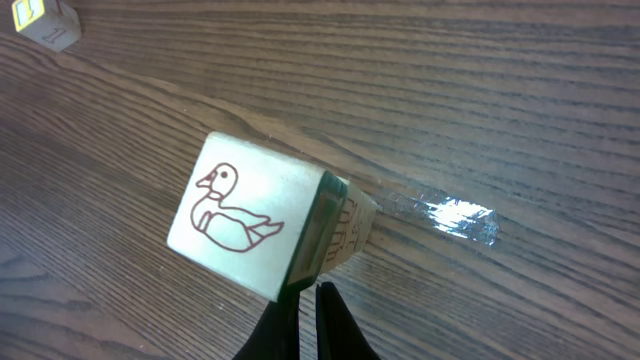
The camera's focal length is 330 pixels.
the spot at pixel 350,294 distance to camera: 17.8 centimeters
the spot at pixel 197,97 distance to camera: 23.0 centimeters
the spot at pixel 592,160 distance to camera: 15.7 centimeters
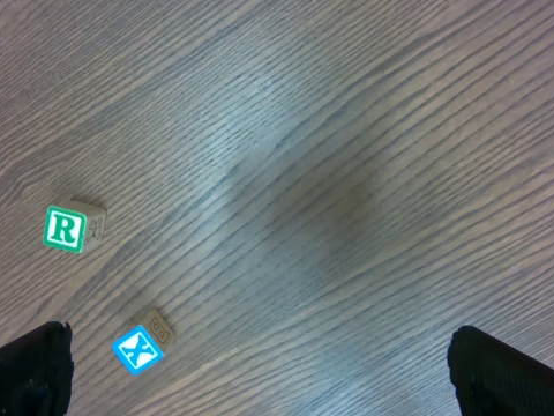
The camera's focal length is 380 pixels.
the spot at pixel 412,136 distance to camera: 27.7 centimeters
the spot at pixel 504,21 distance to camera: 26.3 centimeters
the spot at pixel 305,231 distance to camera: 29.0 centimeters
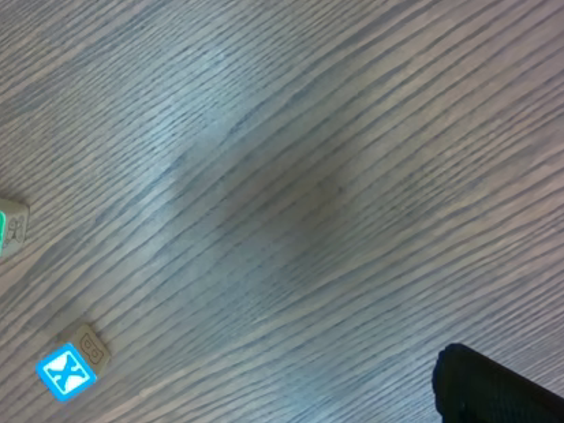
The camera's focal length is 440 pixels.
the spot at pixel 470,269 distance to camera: 30.6 centimeters
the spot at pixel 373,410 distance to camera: 31.7 centimeters
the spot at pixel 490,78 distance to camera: 28.7 centimeters
